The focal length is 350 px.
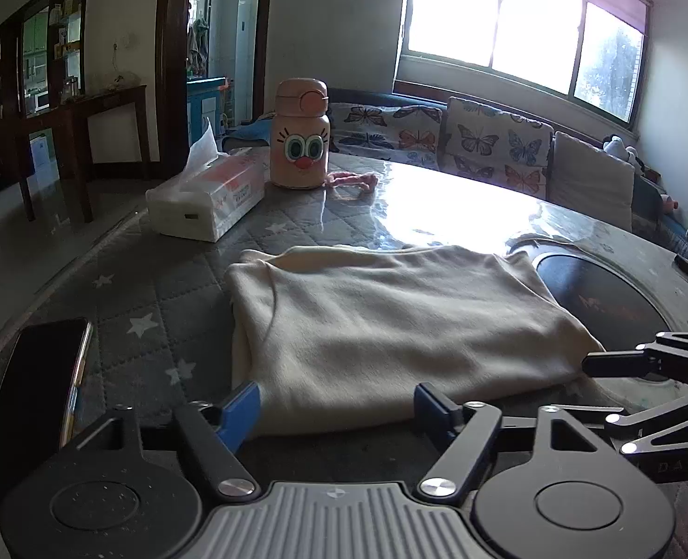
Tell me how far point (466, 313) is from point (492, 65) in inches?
109.79

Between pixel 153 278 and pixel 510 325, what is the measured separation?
11.85 inches

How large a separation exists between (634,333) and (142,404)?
1.555 feet

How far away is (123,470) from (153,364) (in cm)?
17.3

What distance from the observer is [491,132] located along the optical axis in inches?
63.24

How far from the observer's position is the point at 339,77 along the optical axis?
182.6 cm

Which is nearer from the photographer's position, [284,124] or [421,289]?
[421,289]

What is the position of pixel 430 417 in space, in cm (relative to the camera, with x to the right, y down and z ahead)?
(3.1, 4.9, 11.4)

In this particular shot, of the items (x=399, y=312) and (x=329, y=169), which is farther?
(x=329, y=169)

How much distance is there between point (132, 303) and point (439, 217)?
0.371 m

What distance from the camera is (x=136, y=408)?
174 mm

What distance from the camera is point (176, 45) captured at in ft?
6.194

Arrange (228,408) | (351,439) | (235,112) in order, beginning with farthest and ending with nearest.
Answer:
(235,112) → (351,439) → (228,408)

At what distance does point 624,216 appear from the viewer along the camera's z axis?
1529mm

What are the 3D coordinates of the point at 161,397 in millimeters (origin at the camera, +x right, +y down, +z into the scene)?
(-114, 71, 185)

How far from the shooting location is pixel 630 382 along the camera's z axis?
8.94 inches

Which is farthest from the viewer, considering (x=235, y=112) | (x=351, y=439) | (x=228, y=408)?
(x=235, y=112)

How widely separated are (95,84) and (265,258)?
3.038 m

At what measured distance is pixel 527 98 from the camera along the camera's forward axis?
2.115 meters

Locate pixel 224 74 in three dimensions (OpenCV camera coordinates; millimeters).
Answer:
(-1437, -2549, 3534)

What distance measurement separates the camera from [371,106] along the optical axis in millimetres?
1692

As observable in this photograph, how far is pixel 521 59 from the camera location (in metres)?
2.066
